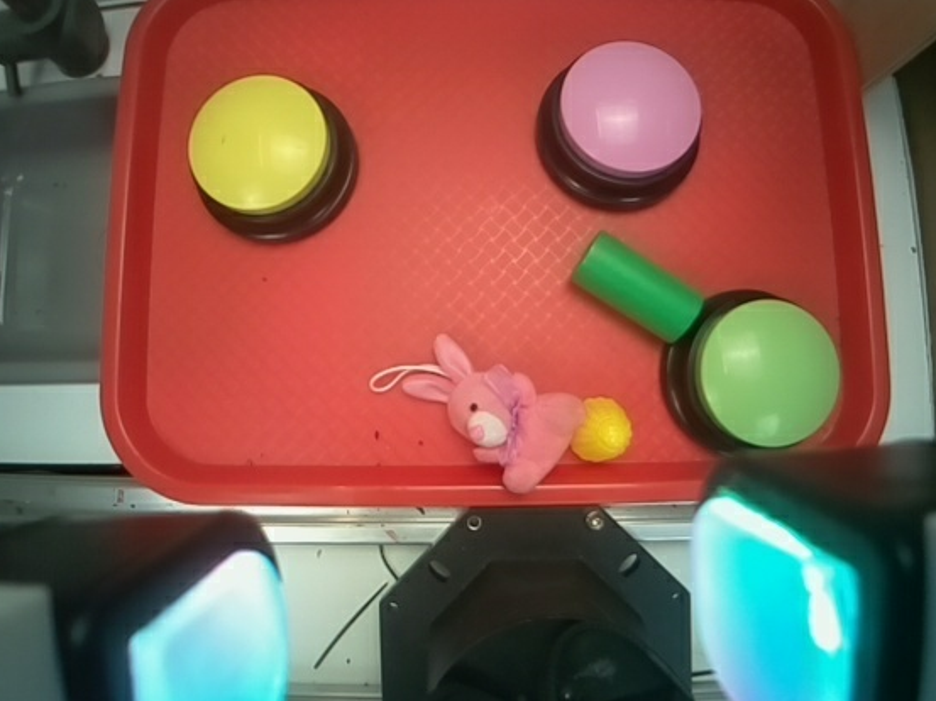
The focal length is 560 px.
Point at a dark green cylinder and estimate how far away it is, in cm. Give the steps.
Position in the image: (637, 287)
Endpoints: (584, 254), (692, 323)
Apparent span = √((692 - 584)² + (323 - 254)²) = 128 px
Physical span ≈ 6.2 cm
Depth = focal length · physical span / apparent span = 560 · 6.2 / 128 = 27.1 cm
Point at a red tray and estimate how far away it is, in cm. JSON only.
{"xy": [385, 205], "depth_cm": 30.4}
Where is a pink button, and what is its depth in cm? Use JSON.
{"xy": [628, 110], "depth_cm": 27.2}
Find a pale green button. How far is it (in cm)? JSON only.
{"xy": [767, 369], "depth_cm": 25.6}
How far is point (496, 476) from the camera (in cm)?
28.8
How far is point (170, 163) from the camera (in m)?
0.310
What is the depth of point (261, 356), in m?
0.300
